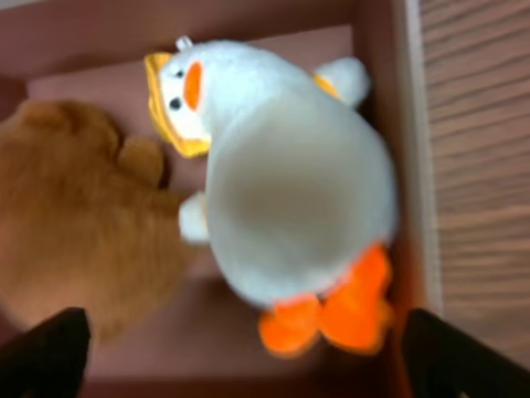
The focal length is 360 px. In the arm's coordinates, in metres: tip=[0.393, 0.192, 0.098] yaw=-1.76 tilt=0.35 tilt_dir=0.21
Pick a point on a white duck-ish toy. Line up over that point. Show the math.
White duck-ish toy: pixel (293, 215)
Spot straight below the gripper: (254, 281)
Gap right in the picture ≈ 0.013 m
Gap up in the picture ≈ 0.026 m
Picture right, in the arm's axes = (cos(yaw), sin(yaw)) = (cos(-1.76), sin(-1.76)) = (-0.188, -0.982)
Picture up, in the arm's axes = (-sin(yaw), cos(yaw)) = (0.982, -0.188)
Move = gap right × picture right + gap up × picture up = 0.013 × (-0.188, -0.982) + 0.026 × (0.982, -0.188) = (0.023, -0.018) m
Target = tip + move = (0.393, 0.192) + (0.023, -0.018) = (0.416, 0.174) m
Distance to move = √(0.023² + (-0.018)²) = 0.029 m
Lined up before the move (within 0.02 m)? 0.029 ≥ 0.02, so no
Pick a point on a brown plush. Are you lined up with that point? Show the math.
Brown plush: pixel (62, 215)
Spot straight below the gripper: (254, 281)
Gap right in the picture ≈ -0.069 m
Gap up in the picture ≈ 0.024 m
Picture right, in the arm's axes = (cos(yaw), sin(yaw)) = (cos(-1.76), sin(-1.76)) = (-0.188, -0.982)
Picture up, in the arm's axes = (-sin(yaw), cos(yaw)) = (0.982, -0.188)
Move = gap right × picture right + gap up × picture up = -0.069 × (-0.188, -0.982) + 0.024 × (0.982, -0.188) = (0.037, 0.063) m
Target = tip + move = (0.393, 0.192) + (0.037, 0.063) = (0.430, 0.255) m
Distance to move = √(0.037² + 0.063²) = 0.073 m
Lined up (within 0.02 m)? 0.073 ≥ 0.02, so no
